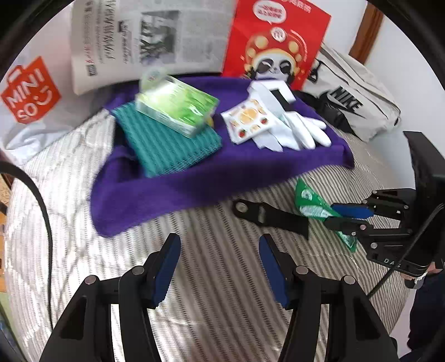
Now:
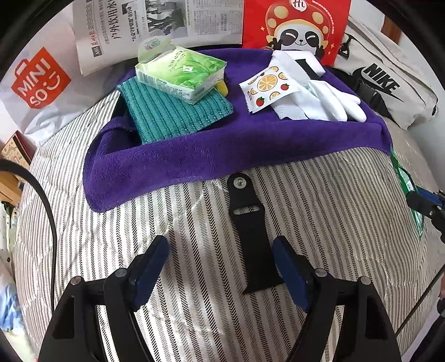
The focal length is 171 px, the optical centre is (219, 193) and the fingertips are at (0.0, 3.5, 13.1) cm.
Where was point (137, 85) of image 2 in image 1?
[135, 113]
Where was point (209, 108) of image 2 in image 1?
[203, 142]
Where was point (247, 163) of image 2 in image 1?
[236, 189]
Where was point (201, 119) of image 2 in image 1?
[197, 152]
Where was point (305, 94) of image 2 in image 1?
[280, 125]
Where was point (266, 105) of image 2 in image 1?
[248, 137]
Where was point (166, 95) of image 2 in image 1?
[165, 127]
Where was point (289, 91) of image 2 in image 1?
[268, 125]
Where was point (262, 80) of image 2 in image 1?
[243, 113]
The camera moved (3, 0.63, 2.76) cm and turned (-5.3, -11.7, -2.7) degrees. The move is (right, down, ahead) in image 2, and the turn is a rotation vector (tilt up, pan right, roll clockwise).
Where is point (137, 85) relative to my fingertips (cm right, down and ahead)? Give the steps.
Match in image 1: (135, 113)
Lens distortion: too large to triangulate
Estimated depth ≈ 13.9 cm
Right of the camera ≈ -8.7 cm
Down from the camera ≈ -11.5 cm
Offset = (right, down, depth) − fingertips = (-8.7, -11.5, 13.9) − (0.0, 3.5, 13.1) = (-8.7, -15.0, 0.8) cm
Between the fingers? no
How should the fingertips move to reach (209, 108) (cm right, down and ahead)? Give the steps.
Match in image 1: (203, 142)
Lens distortion: small
Without the rotation = (203, 142) rotated by (5.3, 11.7, 2.7) degrees = (241, 124)
Parallax in x = 241 − 209 = 32 px
Pixels from centre = 241 − 219 = 22 px
Depth = (focal length × move right − pixels from centre × move ahead) ÷ parallax = (171 × 3 − 22 × 2.76) ÷ 32 = (513 − 60.72) ÷ 32 = 452.28 ÷ 32 = 14.1 cm
Right of the camera ≈ -1.0 cm
Down from the camera ≈ -7.7 cm
Offset = (right, down, depth) − fingertips = (-1.0, -7.7, 14.1) − (0.0, 3.5, 13.1) = (-1.0, -11.2, 1.0) cm
Between the fingers? no
